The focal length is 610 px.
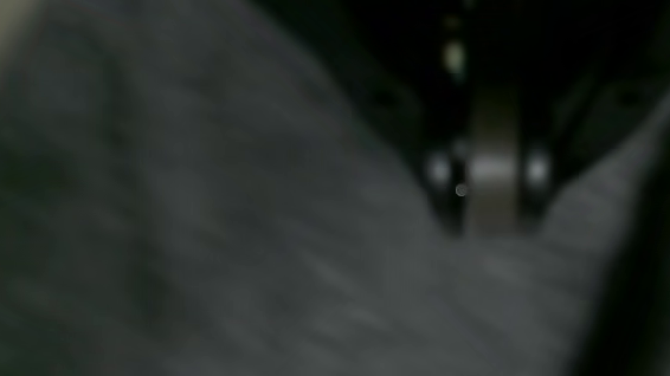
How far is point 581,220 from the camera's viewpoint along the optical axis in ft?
0.49

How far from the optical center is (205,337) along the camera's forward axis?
12.4 centimetres

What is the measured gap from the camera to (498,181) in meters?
0.09

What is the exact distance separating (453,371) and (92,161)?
81 millimetres

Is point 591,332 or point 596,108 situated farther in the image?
point 591,332

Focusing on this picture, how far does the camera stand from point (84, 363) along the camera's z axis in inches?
4.70

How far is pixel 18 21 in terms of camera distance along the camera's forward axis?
116mm

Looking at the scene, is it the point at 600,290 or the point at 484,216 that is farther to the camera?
the point at 600,290

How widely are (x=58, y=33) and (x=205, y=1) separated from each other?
0.02 m

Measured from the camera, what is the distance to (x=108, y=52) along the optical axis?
0.12 metres

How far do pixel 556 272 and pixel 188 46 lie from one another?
0.10 m

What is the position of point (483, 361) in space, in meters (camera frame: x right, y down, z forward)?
(0.032, 0.040, 0.140)

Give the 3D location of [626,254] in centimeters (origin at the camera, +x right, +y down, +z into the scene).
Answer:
(7.7, 2.0, 15.5)

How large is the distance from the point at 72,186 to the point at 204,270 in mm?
25

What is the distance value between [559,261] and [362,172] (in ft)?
0.19

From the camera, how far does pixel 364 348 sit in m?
0.13

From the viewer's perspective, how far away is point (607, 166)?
153 millimetres

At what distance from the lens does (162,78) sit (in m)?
0.12

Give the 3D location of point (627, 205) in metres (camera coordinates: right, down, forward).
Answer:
(0.078, 0.007, 0.155)

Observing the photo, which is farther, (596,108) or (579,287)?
(579,287)

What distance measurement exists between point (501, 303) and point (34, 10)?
0.11 meters
